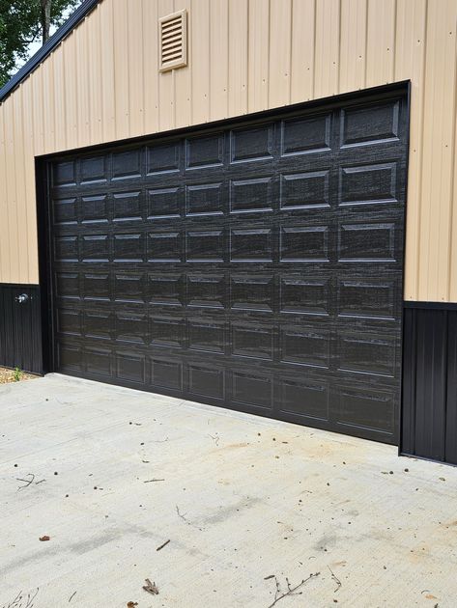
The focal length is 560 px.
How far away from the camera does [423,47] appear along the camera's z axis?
3818mm

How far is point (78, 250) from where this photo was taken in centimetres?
662

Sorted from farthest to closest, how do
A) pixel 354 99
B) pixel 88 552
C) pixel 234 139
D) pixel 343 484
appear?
1. pixel 234 139
2. pixel 354 99
3. pixel 343 484
4. pixel 88 552

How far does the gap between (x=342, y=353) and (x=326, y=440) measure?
0.69m

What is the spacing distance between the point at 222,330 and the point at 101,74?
3.11 metres

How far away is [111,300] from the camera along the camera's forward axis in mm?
6312

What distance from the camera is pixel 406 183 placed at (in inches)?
158

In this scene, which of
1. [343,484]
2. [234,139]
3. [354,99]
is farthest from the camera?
[234,139]

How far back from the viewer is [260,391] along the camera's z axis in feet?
16.5

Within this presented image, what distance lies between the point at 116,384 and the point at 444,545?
4.26 metres

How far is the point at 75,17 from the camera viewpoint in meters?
6.29

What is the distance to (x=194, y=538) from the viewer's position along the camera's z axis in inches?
113

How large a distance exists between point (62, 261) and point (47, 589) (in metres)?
4.89

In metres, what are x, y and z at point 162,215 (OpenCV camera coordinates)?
(-0.67, -0.90, 5.75)

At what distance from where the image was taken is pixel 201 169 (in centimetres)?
537

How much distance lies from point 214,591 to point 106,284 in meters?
4.39

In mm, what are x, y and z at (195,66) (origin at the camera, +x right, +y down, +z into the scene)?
(-303, -2198, 5203)

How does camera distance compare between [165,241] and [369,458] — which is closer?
[369,458]

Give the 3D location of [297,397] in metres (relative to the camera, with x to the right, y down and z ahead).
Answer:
(0.58, 0.79, 4.78)

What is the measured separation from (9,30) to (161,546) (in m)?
20.3

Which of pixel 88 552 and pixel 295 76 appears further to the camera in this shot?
pixel 295 76

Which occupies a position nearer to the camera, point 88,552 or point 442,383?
point 88,552

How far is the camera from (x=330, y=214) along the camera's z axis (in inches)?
177
